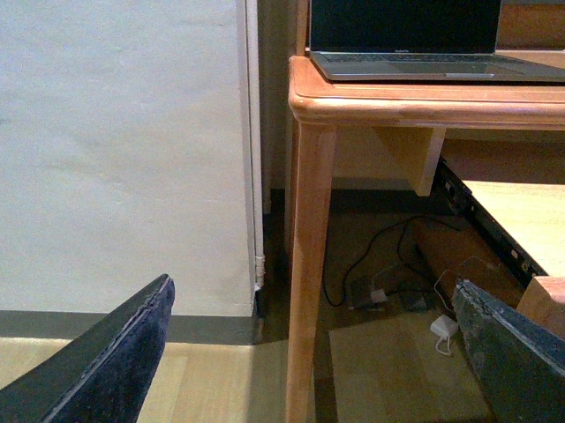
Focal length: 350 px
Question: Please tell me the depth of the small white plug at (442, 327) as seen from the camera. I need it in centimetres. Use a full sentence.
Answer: From the viewpoint of this photo, the small white plug at (442, 327) is 104.2 cm away.

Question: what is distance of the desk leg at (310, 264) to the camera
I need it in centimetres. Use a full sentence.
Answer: The desk leg at (310, 264) lies at roughly 44.7 cm from the camera.

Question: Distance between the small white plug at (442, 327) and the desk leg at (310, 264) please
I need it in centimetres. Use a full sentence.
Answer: Between the small white plug at (442, 327) and the desk leg at (310, 264), the distance is 78.8 cm.

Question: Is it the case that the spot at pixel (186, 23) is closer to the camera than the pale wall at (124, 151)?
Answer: Yes.

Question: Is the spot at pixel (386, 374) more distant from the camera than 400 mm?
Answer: Yes.

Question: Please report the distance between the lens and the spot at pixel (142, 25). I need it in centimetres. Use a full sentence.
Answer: Measured from the camera, the spot at pixel (142, 25) is 56.6 cm away.

